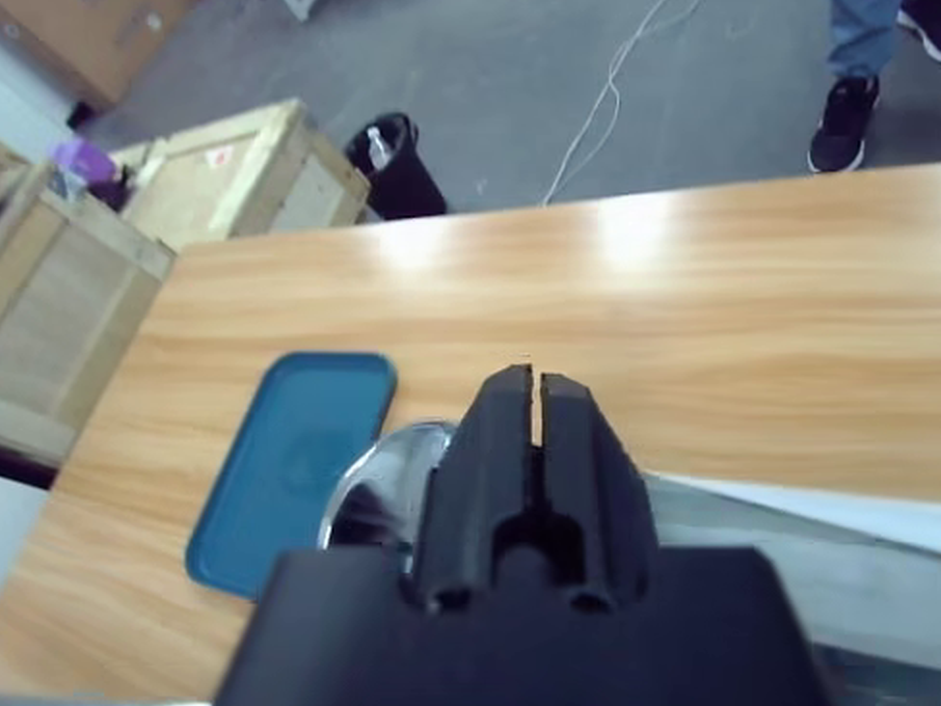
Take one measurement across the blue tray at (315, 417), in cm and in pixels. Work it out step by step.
True size ≈ 23.5 cm
Edge pixels: (233, 593), (344, 353)
Size in the image = √((344 - 233)² + (593 - 353)²) = 264 px
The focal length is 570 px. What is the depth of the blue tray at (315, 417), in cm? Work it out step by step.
Depth = focal length × true size / size in the image = 570 × 23.5 / 264 = 50.7 cm
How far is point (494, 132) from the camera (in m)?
1.858
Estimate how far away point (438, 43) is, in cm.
223.9
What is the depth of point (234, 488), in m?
0.546
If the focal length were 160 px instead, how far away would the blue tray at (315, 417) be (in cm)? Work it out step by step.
Depth = focal length × true size / size in the image = 160 × 23.5 / 264 = 14.2 cm
